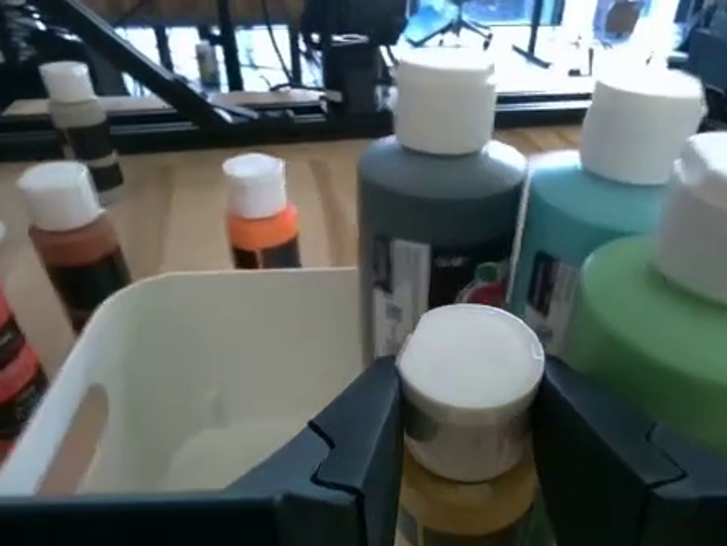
Reading the picture like a line of English text, which of the white cap at (470,363) or the small bottle at (71,230) would you reach first?

the small bottle

Trimming the picture strip by strip from its bottom, does the white cap at (470,363) survive longer than the small bottle at (71,230)?

no

Which horizontal direction in the camera image points from the small bottle at (71,230) toward the white cap at (470,363): left or right?

right

